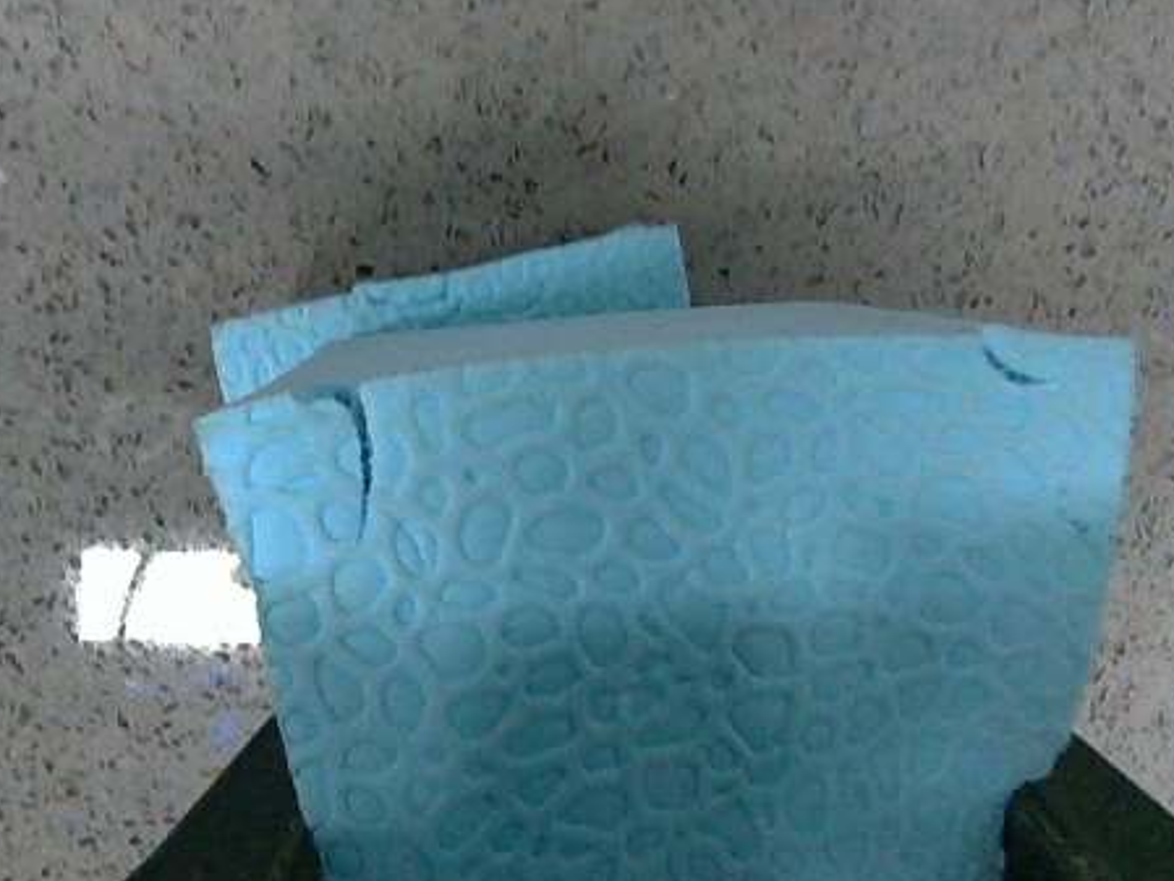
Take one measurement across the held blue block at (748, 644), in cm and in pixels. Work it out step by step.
True size ≈ 5.5 cm
Edges: (262, 644), (1096, 644)
Size in pixels = 1096 - 262 = 834 px
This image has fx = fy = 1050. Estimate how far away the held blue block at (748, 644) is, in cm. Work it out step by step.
Distance from the camera = focal length × true size / size in pixels = 1050 × 5.5 / 834 = 6.9 cm
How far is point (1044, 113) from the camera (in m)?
0.196
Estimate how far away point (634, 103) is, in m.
0.184
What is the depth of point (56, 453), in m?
0.178
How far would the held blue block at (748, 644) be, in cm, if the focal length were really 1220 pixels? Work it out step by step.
Distance from the camera = focal length × true size / size in pixels = 1220 × 5.5 / 834 = 8.0 cm
